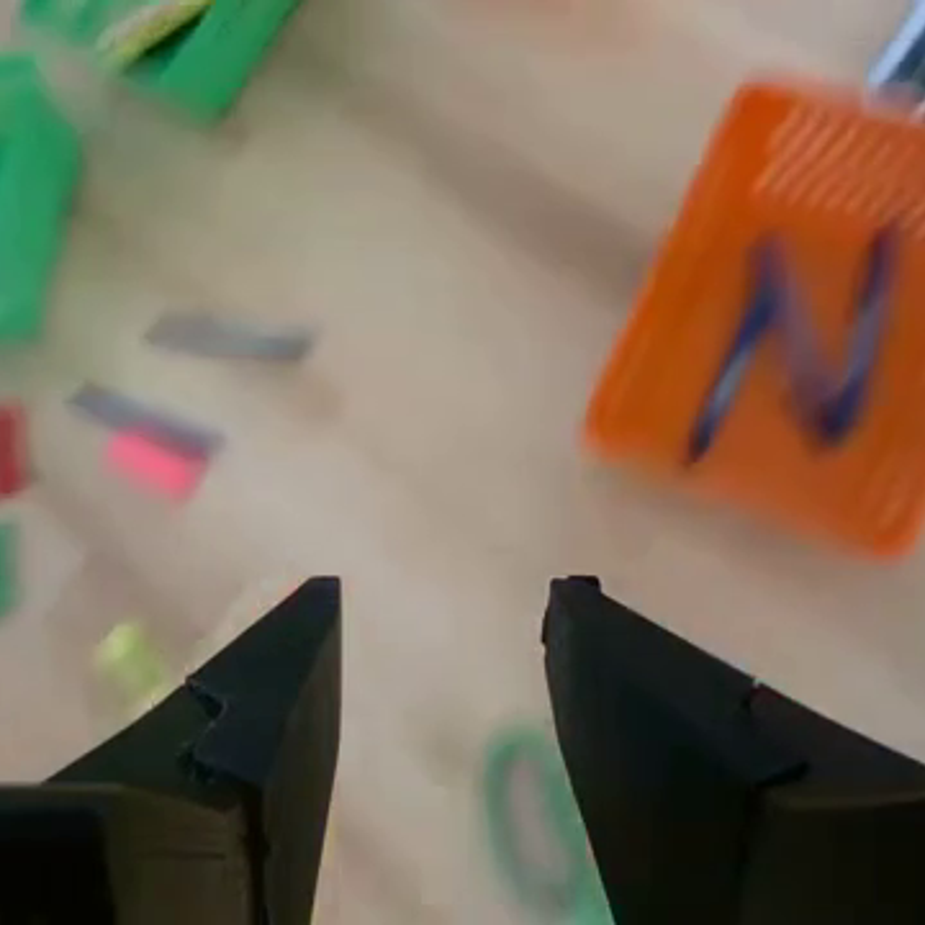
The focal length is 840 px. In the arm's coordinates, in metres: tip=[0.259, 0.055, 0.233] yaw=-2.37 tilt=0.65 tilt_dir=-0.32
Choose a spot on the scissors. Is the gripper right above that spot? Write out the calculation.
Scissors: pixel (553, 885)
Spot straight below the gripper: (603, 630)
Error right in the picture ~ -0.023 m
Error up in the picture ~ -0.099 m
Picture right, in the arm's axes = (cos(yaw), sin(yaw)) = (cos(-2.37), sin(-2.37)) = (-0.717, -0.697)
Picture up, in the arm's axes = (-sin(yaw), cos(yaw)) = (0.697, -0.717)
Move = error right * picture right + error up * picture up = -0.023 * (-0.717, -0.697) + (-0.099) * (0.697, -0.717) = (-0.053, 0.087) m
Goal = tip + move = (0.259, 0.055) + (-0.053, 0.087) = (0.206, 0.142) m
Distance to move = sqrt((-0.053)**2 + 0.087**2) = 0.102 m
Lined up (within 0.02 m)? 0.102 >= 0.02, so no
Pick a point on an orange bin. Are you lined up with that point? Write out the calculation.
Orange bin: pixel (828, 170)
Spot straight below the gripper: (603, 630)
Error right in the picture ~ 0.099 m
Error up in the picture ~ 0.177 m
Picture right, in the arm's axes = (cos(yaw), sin(yaw)) = (cos(-2.37), sin(-2.37)) = (-0.717, -0.697)
Picture up, in the arm's axes = (-sin(yaw), cos(yaw)) = (0.697, -0.717)
Move = error right * picture right + error up * picture up = 0.099 * (-0.717, -0.697) + 0.177 * (0.697, -0.717) = (0.052, -0.196) m
Goal = tip + move = (0.259, 0.055) + (0.052, -0.196) = (0.311, -0.141) m
Distance to move = sqrt(0.052**2 + (-0.196)**2) = 0.203 m
Lined up (within 0.02 m)? 0.203 >= 0.02, so no
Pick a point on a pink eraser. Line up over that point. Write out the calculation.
Pink eraser: pixel (160, 466)
Spot straight below the gripper: (603, 630)
Error right in the picture ~ -0.208 m
Error up in the picture ~ 0.081 m
Picture right, in the arm's axes = (cos(yaw), sin(yaw)) = (cos(-2.37), sin(-2.37)) = (-0.717, -0.697)
Picture up, in the arm's axes = (-sin(yaw), cos(yaw)) = (0.697, -0.717)
Move = error right * picture right + error up * picture up = -0.208 * (-0.717, -0.697) + 0.081 * (0.697, -0.717) = (0.206, 0.087) m
Goal = tip + move = (0.259, 0.055) + (0.206, 0.087) = (0.465, 0.142) m
Distance to move = sqrt(0.206**2 + 0.087**2) = 0.224 m
Lined up before the move (within 0.02 m)? 0.224 >= 0.02, so no
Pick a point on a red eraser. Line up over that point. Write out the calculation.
Red eraser: pixel (6, 476)
Spot straight below the gripper: (603, 630)
Error right in the picture ~ -0.299 m
Error up in the picture ~ 0.080 m
Picture right, in the arm's axes = (cos(yaw), sin(yaw)) = (cos(-2.37), sin(-2.37)) = (-0.717, -0.697)
Picture up, in the arm's axes = (-sin(yaw), cos(yaw)) = (0.697, -0.717)
Move = error right * picture right + error up * picture up = -0.299 * (-0.717, -0.697) + 0.080 * (0.697, -0.717) = (0.270, 0.151) m
Goal = tip + move = (0.259, 0.055) + (0.270, 0.151) = (0.529, 0.206) m
Distance to move = sqrt(0.270**2 + 0.151**2) = 0.309 m
Lined up before the move (within 0.02 m)? 0.309 >= 0.02, so no
